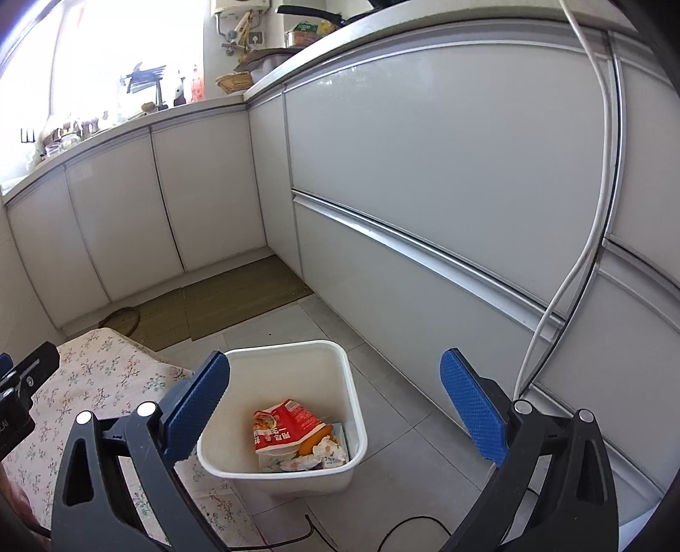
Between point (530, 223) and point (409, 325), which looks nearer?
point (530, 223)

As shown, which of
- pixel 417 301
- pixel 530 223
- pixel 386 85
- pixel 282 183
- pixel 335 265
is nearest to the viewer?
pixel 530 223

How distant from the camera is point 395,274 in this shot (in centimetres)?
45.8

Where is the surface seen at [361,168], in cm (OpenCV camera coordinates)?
(4.7, -20.1, 43.6)

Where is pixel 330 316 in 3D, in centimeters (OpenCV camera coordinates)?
(-1.5, 11.6, 86.5)

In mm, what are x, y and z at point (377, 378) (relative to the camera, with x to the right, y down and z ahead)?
(110, 254, 645)

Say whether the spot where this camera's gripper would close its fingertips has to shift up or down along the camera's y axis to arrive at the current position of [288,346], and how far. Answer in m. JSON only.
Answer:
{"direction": "down", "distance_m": 0.070}

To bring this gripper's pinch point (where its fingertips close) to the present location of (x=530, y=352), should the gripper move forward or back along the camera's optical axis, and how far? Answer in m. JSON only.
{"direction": "forward", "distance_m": 0.103}

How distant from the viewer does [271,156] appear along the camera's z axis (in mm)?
779

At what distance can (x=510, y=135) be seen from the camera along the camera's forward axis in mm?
199

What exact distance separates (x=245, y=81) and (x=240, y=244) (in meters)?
0.725

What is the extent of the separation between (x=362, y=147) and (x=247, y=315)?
69.0 cm

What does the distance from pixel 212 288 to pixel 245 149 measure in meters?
0.597

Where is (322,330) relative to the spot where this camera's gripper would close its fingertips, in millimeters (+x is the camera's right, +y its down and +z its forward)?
(-41, 119, 679)

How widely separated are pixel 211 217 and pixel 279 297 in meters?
0.438

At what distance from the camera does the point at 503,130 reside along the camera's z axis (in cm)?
20.3

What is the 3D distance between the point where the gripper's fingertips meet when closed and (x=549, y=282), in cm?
25.4

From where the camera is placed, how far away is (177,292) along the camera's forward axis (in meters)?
1.023

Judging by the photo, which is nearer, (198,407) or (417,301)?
(198,407)

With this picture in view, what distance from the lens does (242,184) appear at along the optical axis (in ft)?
3.210

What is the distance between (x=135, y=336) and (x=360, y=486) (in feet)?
3.053

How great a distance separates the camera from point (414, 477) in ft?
1.347

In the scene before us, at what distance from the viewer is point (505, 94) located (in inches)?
7.00

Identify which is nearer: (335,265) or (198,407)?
(198,407)

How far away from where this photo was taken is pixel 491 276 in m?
0.289

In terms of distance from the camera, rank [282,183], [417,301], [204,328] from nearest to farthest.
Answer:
[417,301], [282,183], [204,328]

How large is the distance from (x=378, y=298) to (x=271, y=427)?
0.335 meters
